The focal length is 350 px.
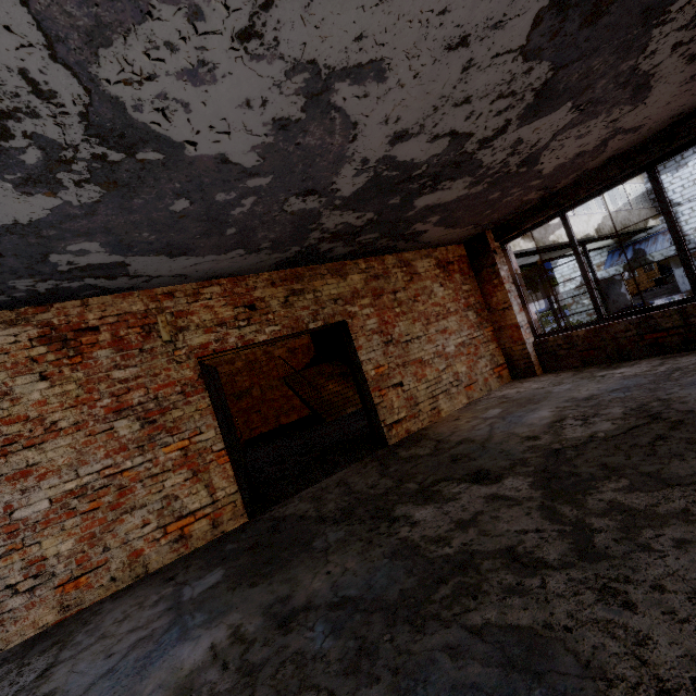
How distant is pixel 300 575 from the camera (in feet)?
9.17

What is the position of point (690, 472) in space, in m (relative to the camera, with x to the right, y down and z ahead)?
(2.40, 0.87, 2.44)

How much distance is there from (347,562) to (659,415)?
11.0 feet

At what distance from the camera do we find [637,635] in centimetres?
148

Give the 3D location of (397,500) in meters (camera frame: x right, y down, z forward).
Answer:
(0.51, 1.56, 3.56)

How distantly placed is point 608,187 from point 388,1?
5.64m

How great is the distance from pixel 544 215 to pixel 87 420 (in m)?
7.74

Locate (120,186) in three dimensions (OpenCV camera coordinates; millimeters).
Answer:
(-1623, -1150, 2479)

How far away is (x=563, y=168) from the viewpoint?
16.9 ft

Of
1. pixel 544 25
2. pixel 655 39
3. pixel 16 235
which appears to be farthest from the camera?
pixel 655 39

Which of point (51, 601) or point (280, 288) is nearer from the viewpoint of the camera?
point (51, 601)

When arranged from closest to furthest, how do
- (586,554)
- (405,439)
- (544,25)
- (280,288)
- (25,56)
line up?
(25,56)
(586,554)
(544,25)
(280,288)
(405,439)

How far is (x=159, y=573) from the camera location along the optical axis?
3758 mm

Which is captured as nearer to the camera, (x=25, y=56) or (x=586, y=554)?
(x=25, y=56)

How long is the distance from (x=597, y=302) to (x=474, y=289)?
2.25 m

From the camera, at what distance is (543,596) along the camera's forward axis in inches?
72.1

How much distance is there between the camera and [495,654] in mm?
1609

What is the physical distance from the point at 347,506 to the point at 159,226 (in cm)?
339

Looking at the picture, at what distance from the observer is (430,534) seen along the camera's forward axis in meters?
2.76

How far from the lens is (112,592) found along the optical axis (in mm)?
3668

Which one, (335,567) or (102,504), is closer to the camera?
(335,567)

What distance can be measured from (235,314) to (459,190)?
350 centimetres

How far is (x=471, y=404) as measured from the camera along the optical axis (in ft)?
21.9
